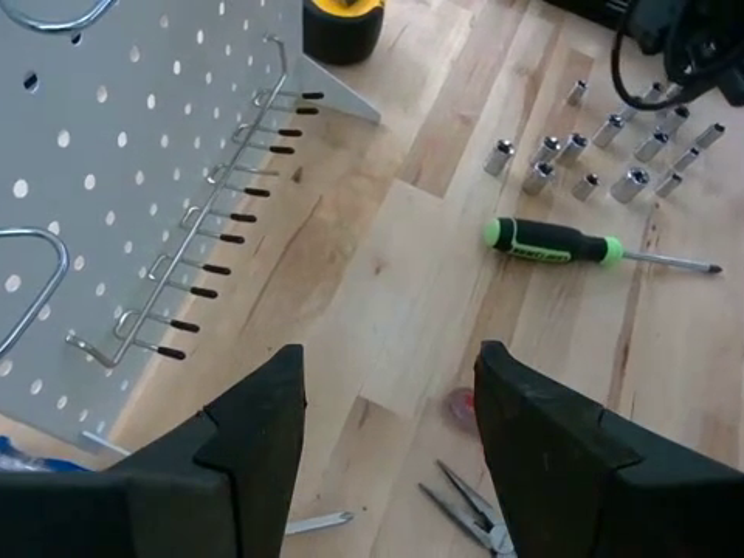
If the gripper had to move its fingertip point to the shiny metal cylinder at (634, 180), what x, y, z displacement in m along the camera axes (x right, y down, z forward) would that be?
(0.235, -0.107, 0.316)

